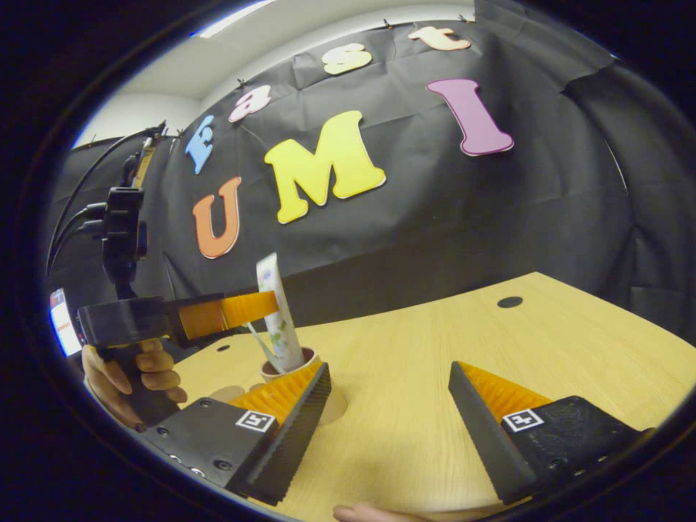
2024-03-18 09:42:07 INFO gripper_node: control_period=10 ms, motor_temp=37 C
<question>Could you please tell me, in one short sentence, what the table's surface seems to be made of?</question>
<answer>It seems to be made of light-coloured wood or a wood-effect laminate.</answer>
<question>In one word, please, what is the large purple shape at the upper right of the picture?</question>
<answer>Letter</answer>
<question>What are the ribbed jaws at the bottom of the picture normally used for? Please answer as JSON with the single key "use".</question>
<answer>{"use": "gripping and holding objects"}</answer>
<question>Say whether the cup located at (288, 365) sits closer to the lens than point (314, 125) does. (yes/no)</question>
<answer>yes</answer>
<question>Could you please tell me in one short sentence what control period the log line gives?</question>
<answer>The control period is 10 ms.</answer>
